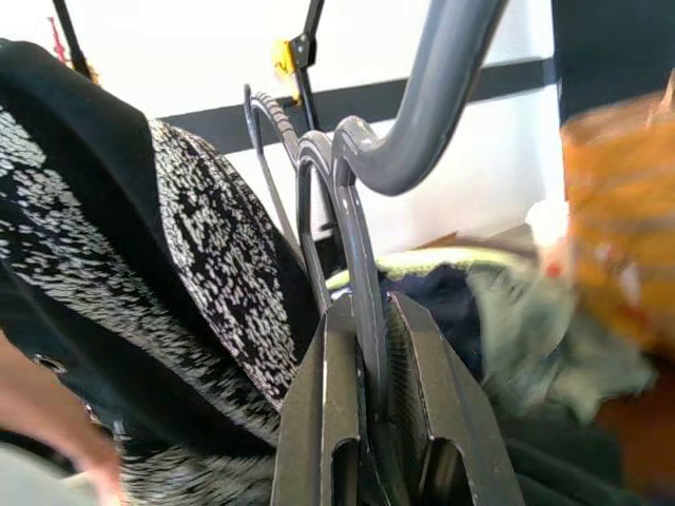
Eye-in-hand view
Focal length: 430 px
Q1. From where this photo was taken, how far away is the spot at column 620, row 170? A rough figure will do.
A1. 33 cm

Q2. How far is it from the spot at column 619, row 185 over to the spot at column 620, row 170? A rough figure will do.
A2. 1 cm

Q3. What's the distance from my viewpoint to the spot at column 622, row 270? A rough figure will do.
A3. 35 cm

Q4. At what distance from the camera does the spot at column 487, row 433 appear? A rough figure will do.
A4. 6 cm

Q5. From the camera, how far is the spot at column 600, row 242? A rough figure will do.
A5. 36 cm

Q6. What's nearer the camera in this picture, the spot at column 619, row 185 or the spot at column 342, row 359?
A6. The spot at column 342, row 359

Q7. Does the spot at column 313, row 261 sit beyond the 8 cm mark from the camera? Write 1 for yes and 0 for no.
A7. 1

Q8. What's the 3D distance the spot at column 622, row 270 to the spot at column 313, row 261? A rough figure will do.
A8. 33 cm

